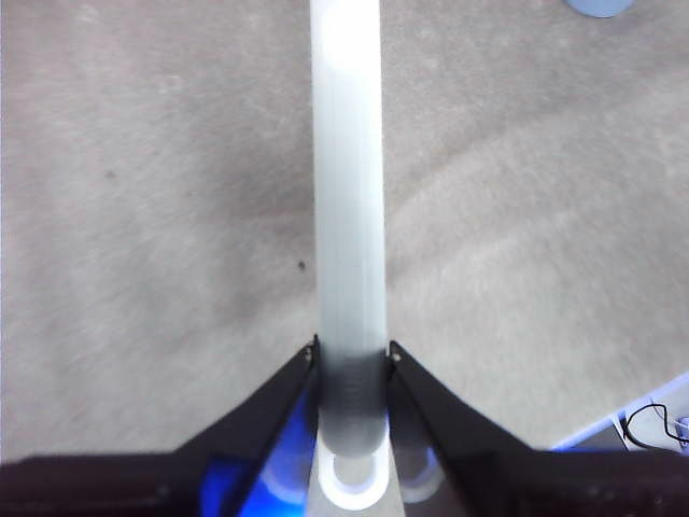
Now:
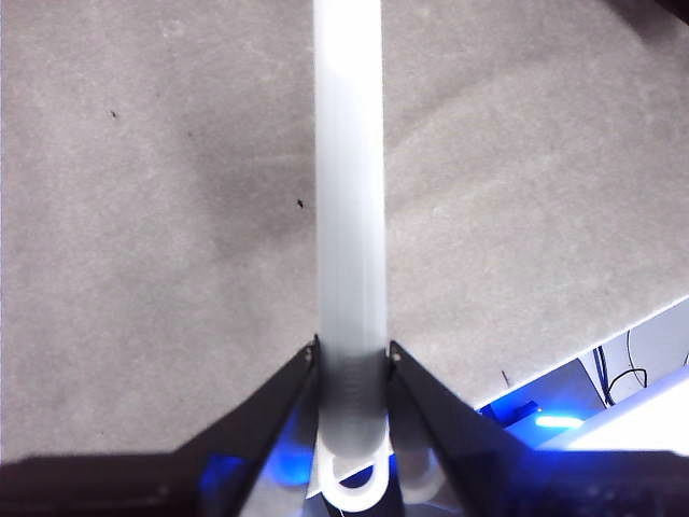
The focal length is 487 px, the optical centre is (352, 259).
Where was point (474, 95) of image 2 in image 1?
[484, 149]
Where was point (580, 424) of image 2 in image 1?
hidden
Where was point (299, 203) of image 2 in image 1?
[301, 264]
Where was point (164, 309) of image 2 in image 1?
[158, 381]
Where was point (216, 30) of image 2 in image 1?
[217, 85]
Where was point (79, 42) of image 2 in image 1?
[75, 99]
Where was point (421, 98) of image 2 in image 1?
[428, 153]
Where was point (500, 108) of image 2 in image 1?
[511, 162]
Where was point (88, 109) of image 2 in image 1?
[84, 169]
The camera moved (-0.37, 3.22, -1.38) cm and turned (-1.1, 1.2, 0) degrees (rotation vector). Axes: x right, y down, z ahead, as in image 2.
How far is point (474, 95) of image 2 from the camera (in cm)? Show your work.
Match in image 1: (484, 149)
Lens distortion: small
With the camera's turn undone = (484, 149) rotated by (1.1, -1.2, 0) degrees = (474, 140)
Disparity in y = 140 - 95 = 45 px
Pixels from centre = 140 - 259 = -119 px
Depth = (focal length × move down - pixels from centre × move ahead) / disparity = (487 × 3.22 - (-119) × (-1.38)) / 45 = (1568.14 - 164.22) / 45 = 1403.92 / 45 = 31.2 cm
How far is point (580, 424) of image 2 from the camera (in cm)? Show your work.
Match in image 1: hidden, so can't triangulate
Depth ≈ 29.9 cm
